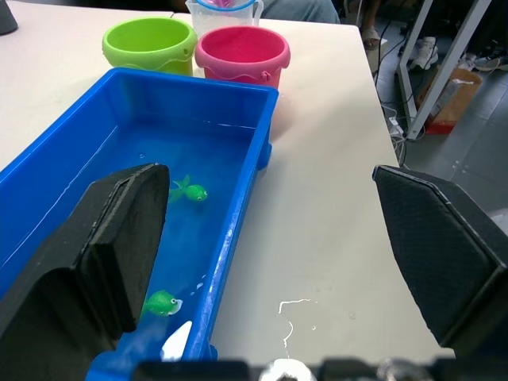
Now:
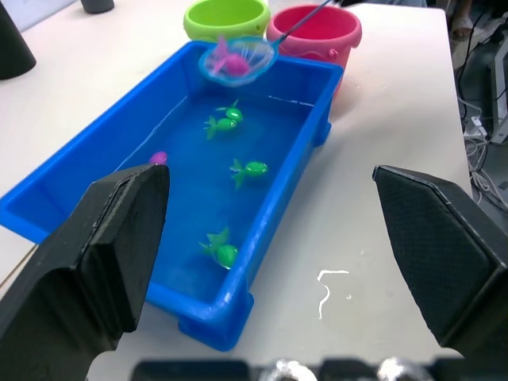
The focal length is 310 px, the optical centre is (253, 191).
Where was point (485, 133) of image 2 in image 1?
[402, 131]
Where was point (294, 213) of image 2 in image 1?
[246, 245]
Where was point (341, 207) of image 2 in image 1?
[293, 231]
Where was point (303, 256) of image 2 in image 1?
[262, 291]
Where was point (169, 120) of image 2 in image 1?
[98, 156]
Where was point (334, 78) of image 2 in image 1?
[271, 100]
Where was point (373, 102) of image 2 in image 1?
[308, 119]
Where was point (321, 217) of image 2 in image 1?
[274, 246]
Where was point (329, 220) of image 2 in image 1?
[283, 247]
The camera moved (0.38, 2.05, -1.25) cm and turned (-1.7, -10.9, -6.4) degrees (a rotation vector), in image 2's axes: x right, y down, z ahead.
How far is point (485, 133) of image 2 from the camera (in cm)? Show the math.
Match in image 1: (402, 131)
Lens distortion: too large to triangulate
Estimated depth: about 118.8 cm
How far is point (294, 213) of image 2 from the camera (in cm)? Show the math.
Match in image 1: (246, 245)
Lens distortion: small
With the camera's turn undone = (246, 245) rotated by (1.7, 10.9, 6.4) degrees = (300, 238)
Disparity in y = 238 - 213 = 25 px
Pixels from centre = 238 - 191 = 47 px
Depth = (focal length * move down - pixels from centre * move ahead) / disparity = (310 * 2.05 - 47 * (-1.25)) / 25 = (635.5 - (-58.75)) / 25 = 694.25 / 25 = 27.8 cm
